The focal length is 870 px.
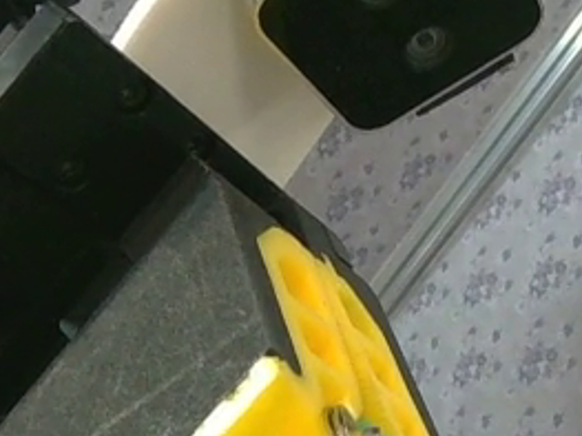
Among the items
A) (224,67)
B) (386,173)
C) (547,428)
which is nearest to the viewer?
(224,67)

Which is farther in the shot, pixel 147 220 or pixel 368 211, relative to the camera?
pixel 368 211

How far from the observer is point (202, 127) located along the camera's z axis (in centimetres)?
14.6

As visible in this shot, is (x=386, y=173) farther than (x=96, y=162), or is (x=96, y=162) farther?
(x=386, y=173)

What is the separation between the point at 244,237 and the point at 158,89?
31 millimetres

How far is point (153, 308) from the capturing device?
0.123 m

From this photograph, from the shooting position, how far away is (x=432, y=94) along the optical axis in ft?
0.536

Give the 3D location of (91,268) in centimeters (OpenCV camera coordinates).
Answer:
(-3.2, 0.8, 14.4)

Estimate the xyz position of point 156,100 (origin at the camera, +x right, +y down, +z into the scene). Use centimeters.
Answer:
(-2.1, -1.8, 13.9)

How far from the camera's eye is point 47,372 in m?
0.130

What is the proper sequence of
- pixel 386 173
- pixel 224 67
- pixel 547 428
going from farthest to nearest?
1. pixel 386 173
2. pixel 547 428
3. pixel 224 67

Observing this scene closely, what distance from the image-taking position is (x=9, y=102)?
0.416 feet

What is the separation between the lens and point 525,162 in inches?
35.93

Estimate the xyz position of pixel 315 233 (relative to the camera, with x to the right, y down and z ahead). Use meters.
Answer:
(0.005, 0.003, 0.158)

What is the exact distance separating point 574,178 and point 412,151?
0.546 feet

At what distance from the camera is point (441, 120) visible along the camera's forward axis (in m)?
0.891

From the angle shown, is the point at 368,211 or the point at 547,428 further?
the point at 368,211

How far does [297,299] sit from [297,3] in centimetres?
4.7

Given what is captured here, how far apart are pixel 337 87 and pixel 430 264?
0.837 metres

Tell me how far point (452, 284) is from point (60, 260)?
835 millimetres

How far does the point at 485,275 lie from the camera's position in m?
0.917

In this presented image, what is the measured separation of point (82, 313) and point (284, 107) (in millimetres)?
59

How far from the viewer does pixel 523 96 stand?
2.947 feet
